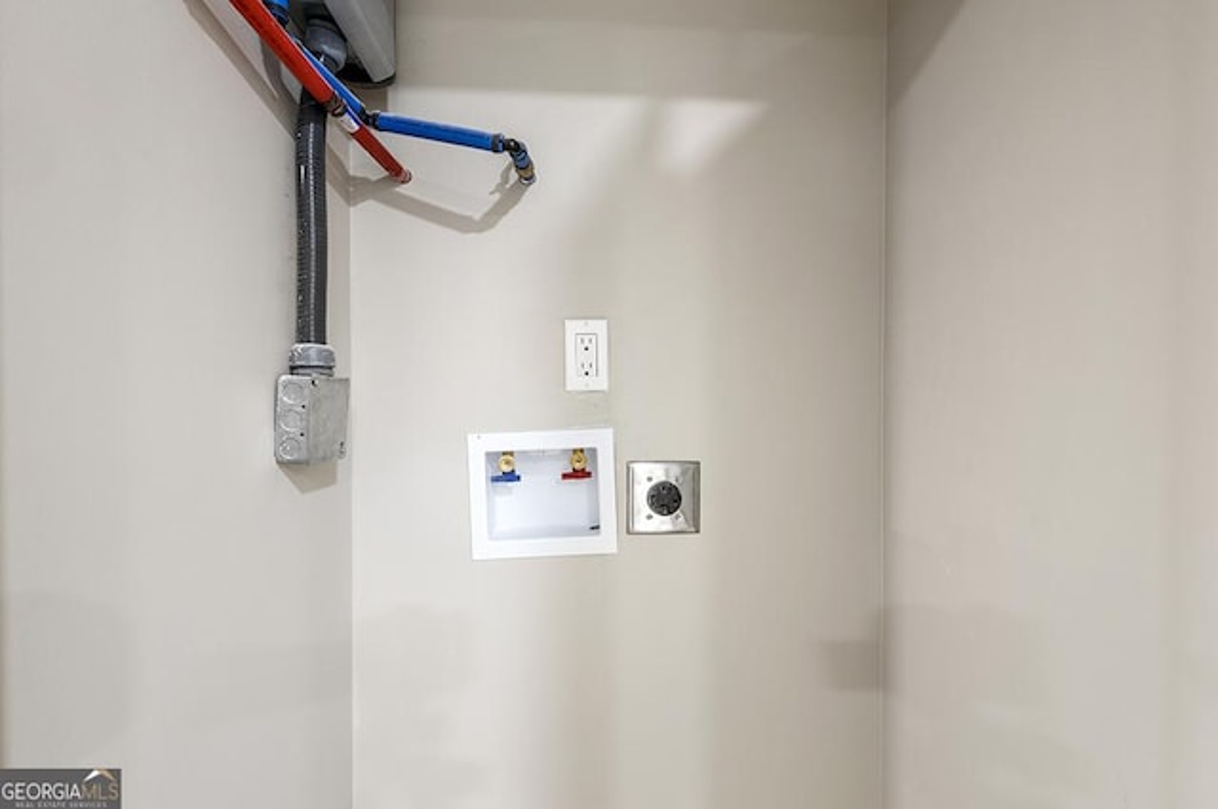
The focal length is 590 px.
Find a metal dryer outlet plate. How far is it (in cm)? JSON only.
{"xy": [665, 497], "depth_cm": 99.5}
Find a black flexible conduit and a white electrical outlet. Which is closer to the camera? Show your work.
Black flexible conduit: pixel (311, 221), depth ~ 78.5 cm
White electrical outlet: pixel (587, 355), depth ~ 98.1 cm
Compare the depths: 78.5 < 98.1
Closer to the camera: black flexible conduit
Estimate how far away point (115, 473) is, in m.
0.547
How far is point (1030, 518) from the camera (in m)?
0.722
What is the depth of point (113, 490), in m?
0.545
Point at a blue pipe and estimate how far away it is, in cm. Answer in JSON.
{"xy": [431, 126], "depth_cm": 86.7}
